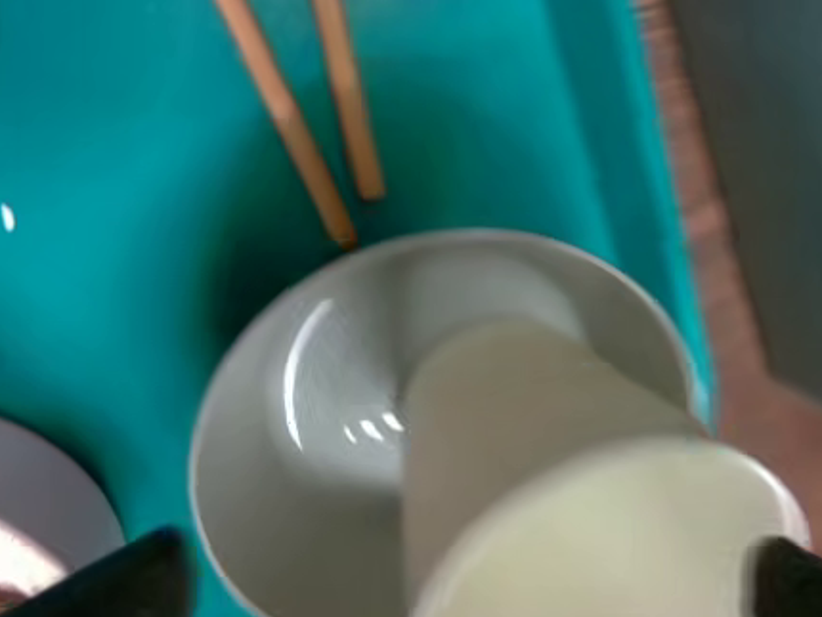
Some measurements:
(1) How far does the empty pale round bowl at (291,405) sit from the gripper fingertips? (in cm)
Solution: 9.6
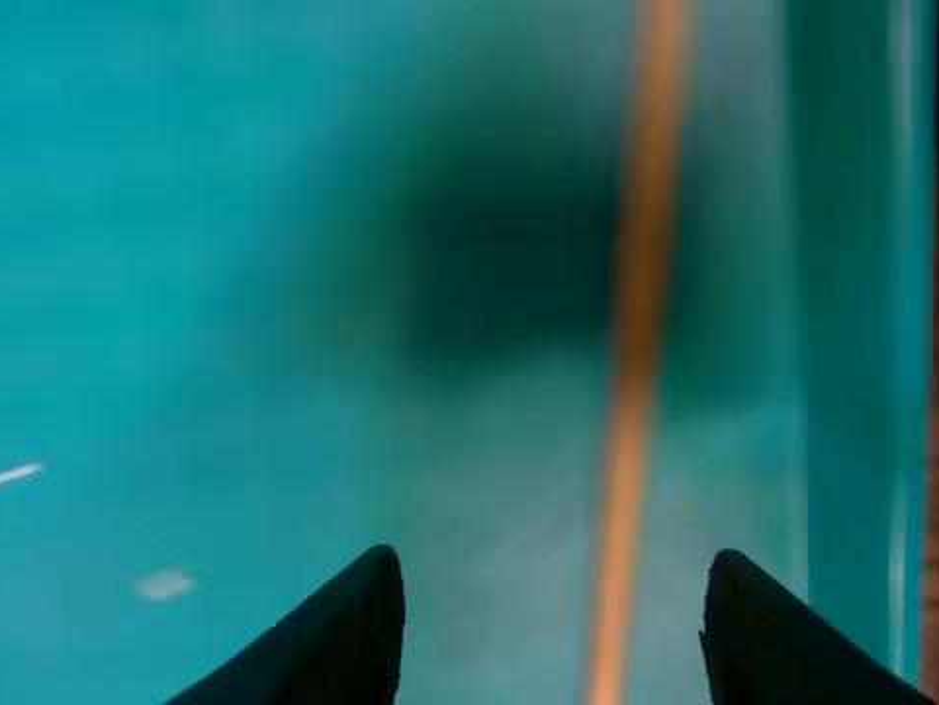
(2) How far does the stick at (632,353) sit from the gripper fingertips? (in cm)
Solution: 4.8
